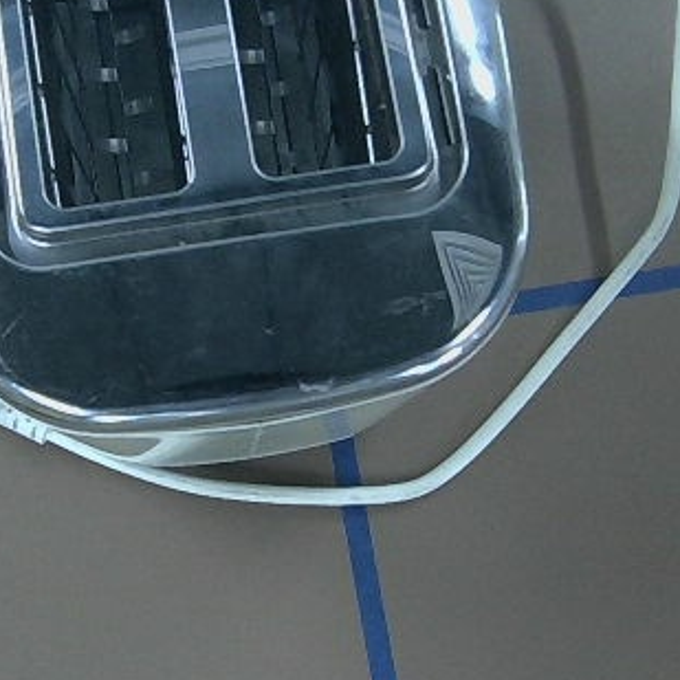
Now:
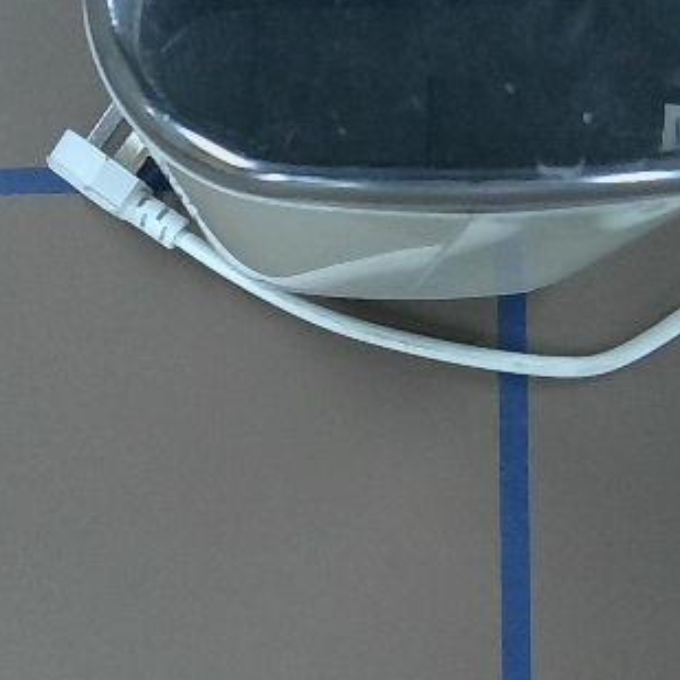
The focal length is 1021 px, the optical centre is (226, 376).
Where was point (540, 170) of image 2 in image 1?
[302, 388]
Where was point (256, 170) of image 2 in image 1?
[89, 416]
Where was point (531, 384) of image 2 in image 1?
[369, 511]
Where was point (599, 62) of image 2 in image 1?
[331, 303]
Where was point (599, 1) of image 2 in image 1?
[324, 258]
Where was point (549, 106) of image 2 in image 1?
[300, 340]
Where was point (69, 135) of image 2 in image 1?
out of view
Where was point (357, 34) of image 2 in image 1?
[150, 304]
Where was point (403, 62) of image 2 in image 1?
[188, 322]
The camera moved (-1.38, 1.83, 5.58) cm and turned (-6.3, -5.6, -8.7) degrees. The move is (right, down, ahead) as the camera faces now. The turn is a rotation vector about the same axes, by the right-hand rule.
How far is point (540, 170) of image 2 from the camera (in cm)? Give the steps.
Match in image 1: (302, 388)
Lens distortion: small
With the camera's turn undone = (302, 388) rotated by (6.3, 5.6, 8.7) degrees = (410, 294)
Disparity in x = 410 - 540 = -130 px
Pixels from centre = 410 - 226 = 184 px
Depth = (focal length * move right - pixels from centre * move ahead) / disparity = (1021 * (-1.38) - 184 * 5.58) / (-130) = (-1408.98 - 1026.72) / (-130) = -2435.7 / (-130) = 18.7 cm
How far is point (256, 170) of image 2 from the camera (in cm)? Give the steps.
Match in image 1: (89, 416)
Lens distortion: small
With the camera's turn undone = (89, 416) rotated by (6.3, 5.6, 8.7) degrees = (193, 291)
Disparity in y = 291 - 170 = 121 px
Pixels from centre = 291 - 376 = -85 px
Depth = (focal length * move down - pixels from centre * move ahead) / disparity = (1021 * 1.83 - (-85) * 5.58) / 121 = (1868.43 - (-474.3)) / 121 = 2342.73 / 121 = 19.4 cm
